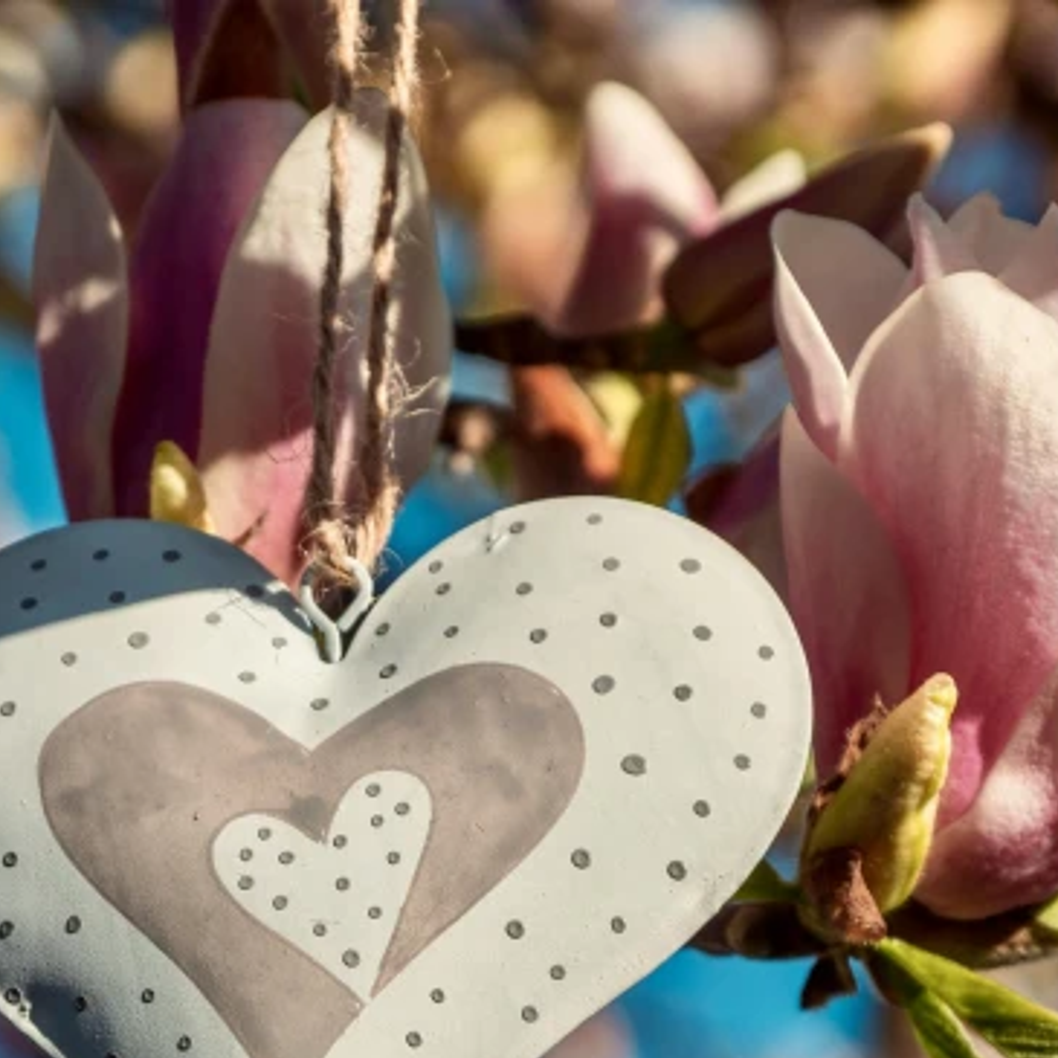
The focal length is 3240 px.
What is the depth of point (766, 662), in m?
0.332
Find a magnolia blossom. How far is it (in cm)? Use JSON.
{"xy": [1010, 534], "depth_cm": 34.8}
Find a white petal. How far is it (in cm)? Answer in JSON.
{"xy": [827, 311], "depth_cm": 36.9}
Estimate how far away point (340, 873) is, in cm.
33.5
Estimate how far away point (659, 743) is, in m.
0.332
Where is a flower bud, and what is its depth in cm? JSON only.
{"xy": [894, 795], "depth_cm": 34.5}
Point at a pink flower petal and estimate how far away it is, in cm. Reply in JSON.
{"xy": [998, 494], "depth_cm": 34.8}
